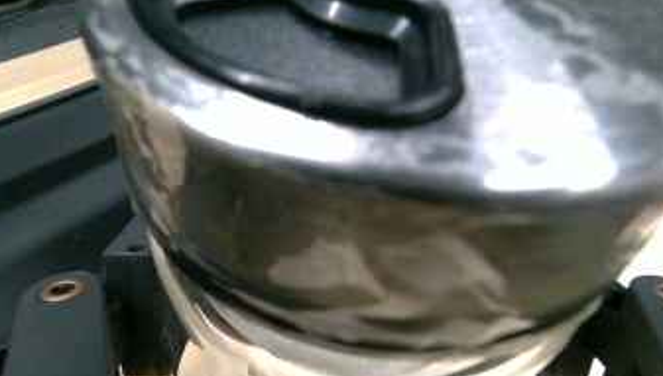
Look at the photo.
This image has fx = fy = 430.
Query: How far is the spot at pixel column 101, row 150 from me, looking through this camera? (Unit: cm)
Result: 29.3 centimeters
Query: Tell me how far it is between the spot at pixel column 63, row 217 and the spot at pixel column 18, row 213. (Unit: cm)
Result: 2.8 centimeters
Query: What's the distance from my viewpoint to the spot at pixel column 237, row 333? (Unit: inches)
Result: 2.6 inches
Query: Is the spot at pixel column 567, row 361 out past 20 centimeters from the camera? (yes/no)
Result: no
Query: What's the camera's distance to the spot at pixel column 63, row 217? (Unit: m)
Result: 0.246 meters
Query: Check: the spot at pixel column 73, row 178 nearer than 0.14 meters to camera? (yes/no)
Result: no
